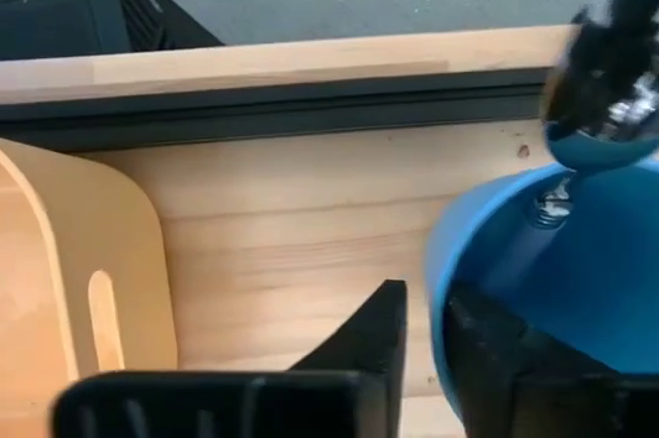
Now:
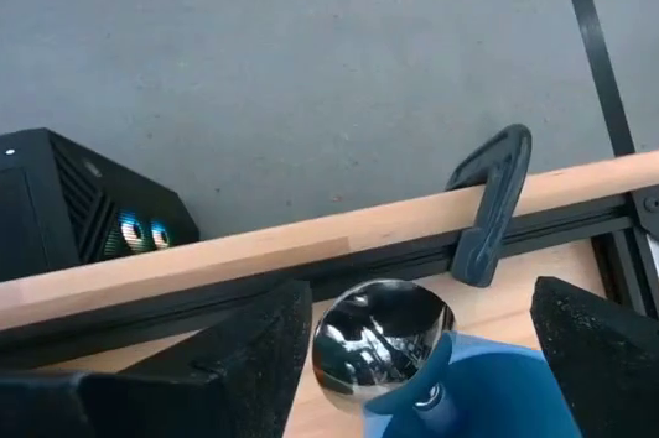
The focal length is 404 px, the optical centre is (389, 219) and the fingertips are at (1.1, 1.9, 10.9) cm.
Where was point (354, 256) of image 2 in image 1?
[454, 80]
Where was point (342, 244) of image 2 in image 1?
[440, 66]
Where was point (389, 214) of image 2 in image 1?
[498, 42]
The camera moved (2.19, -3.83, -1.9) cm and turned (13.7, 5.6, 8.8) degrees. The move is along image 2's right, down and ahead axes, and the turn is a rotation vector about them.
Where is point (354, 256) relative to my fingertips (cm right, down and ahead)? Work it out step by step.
In image 1: (454, 80)
Lens distortion: small
With the camera's turn undone = (454, 80) rotated by (-13.7, -5.6, -8.8) degrees = (398, 177)
Parallax in y = 177 - 256 = -79 px
Pixels from centre = 177 - 219 = -42 px
Depth = (focal length * move down - pixels from centre * move ahead) / parallax = (404 * (-3.83) - (-42) * (-1.9)) / (-79) = (-1547.32 - 79.8) / (-79) = -1627.12 / (-79) = 20.6 cm
Right of the camera = (x - centre x) * depth / focal length = (354 - 389) * 20.6 / 404 = -1.8 cm
Down from the camera = (y - centre y) * depth / focal length = (256 - 219) * 20.6 / 404 = 1.9 cm
Offset = (right, down, depth) - fingertips = (-1.8, 1.9, 20.6) - (1.1, 1.9, 10.9) = (-2.9, 0.0, 9.7) cm
Would the fingertips close on that exact spot? no
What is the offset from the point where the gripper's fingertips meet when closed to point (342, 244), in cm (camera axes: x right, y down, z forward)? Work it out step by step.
In image 1: (440, 66)
Lens distortion: small
With the camera's turn undone = (440, 66) rotated by (-13.7, -5.6, -8.8) degrees = (383, 167)
Parallax in y = 167 - 244 = -77 px
Pixels from centre = 167 - 219 = -52 px
Depth = (focal length * move down - pixels from centre * move ahead) / parallax = (404 * (-3.83) - (-52) * (-1.9)) / (-77) = (-1547.32 - 98.8) / (-77) = -1646.12 / (-77) = 21.4 cm
Right of the camera = (x - centre x) * depth / focal length = (342 - 389) * 21.4 / 404 = -2.5 cm
Down from the camera = (y - centre y) * depth / focal length = (244 - 219) * 21.4 / 404 = 1.3 cm
Offset = (right, down, depth) - fingertips = (-2.5, 1.3, 21.4) - (1.1, 1.9, 10.9) = (-3.6, -0.6, 10.5) cm
Would the fingertips close on that exact spot? no
